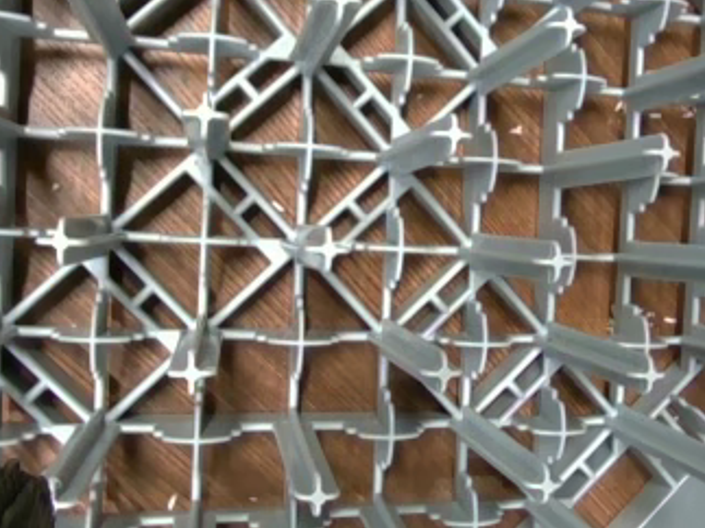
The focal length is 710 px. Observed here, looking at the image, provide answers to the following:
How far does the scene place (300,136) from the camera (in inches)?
11.53

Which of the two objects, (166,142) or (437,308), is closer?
(166,142)

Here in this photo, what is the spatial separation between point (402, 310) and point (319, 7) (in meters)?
0.126

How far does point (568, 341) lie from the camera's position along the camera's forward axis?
0.282 meters

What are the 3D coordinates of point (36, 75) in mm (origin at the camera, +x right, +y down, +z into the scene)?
(-121, -72, 279)

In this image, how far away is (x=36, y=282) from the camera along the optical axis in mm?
282

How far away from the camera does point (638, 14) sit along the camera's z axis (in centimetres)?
31.2

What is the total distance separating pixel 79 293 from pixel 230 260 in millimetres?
59

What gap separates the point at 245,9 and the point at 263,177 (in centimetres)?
6.8

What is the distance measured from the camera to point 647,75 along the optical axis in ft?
0.973

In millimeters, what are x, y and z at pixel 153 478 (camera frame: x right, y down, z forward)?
(-81, 88, 297)

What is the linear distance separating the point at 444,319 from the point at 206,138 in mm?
122

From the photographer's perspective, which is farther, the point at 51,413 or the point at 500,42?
the point at 500,42

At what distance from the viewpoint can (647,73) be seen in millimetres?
322

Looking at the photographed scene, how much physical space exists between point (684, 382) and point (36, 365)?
280 millimetres

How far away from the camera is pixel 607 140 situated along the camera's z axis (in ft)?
1.055

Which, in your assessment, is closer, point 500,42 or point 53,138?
point 53,138

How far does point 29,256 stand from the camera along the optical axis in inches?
11.08

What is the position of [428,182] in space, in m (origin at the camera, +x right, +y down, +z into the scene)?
(0.033, -0.035, 0.305)

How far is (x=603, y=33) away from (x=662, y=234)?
98mm

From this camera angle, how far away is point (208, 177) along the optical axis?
282 mm
